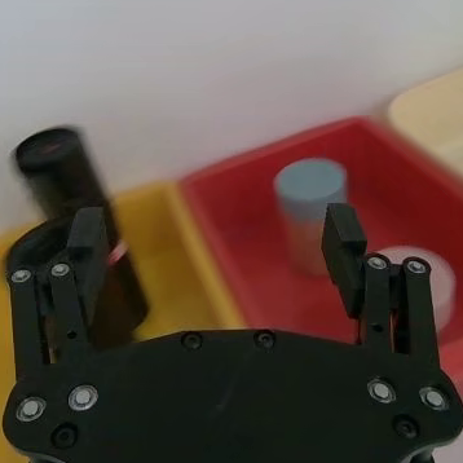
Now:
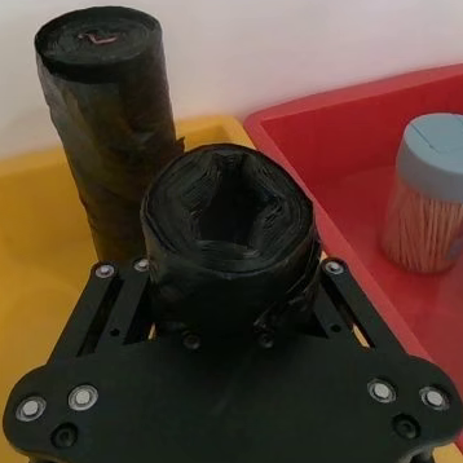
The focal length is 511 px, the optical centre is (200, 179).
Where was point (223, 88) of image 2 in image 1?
[159, 162]
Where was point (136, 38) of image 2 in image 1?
[68, 144]
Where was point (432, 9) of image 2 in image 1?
[307, 87]
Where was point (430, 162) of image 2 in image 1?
[290, 196]
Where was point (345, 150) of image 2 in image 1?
[264, 195]
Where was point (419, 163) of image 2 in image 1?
[285, 198]
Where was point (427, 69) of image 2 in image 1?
[319, 127]
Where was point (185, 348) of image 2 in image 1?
on the gripper
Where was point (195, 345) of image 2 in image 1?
on the gripper
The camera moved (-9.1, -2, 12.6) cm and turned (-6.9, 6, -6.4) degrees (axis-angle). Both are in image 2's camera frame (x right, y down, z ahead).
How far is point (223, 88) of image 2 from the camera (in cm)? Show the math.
Match in image 1: (159, 162)
Lens distortion: small
Corrected for the turn = (159, 162) rotated by (6.9, -6, 6.4) degrees = (109, 92)
Disparity in x = 109 − 223 = -114 px
Pixels from centre = 109 − 200 = -91 px
Depth = (focal length × move right − pixels from centre × move ahead) ÷ disparity = (511 × (-9.1) − (-91) × 12.6) ÷ (-114) = (-4650.1 − (-1146.6)) ÷ (-114) = -3503.5 ÷ (-114) = 30.7 cm
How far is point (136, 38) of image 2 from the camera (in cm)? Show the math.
Match in image 1: (68, 144)
Lens distortion: small
Corrected for the turn = (68, 144) rotated by (6.9, -6, 6.4) degrees = (15, 61)
Disparity in x = 15 − 136 = -121 px
Pixels from centre = 15 − 200 = -185 px
Depth = (focal length × move right − pixels from centre × move ahead) ÷ disparity = (511 × (-9.1) − (-185) × 12.6) ÷ (-121) = (-4650.1 − (-2331)) ÷ (-121) = -2319.1 ÷ (-121) = 19.2 cm
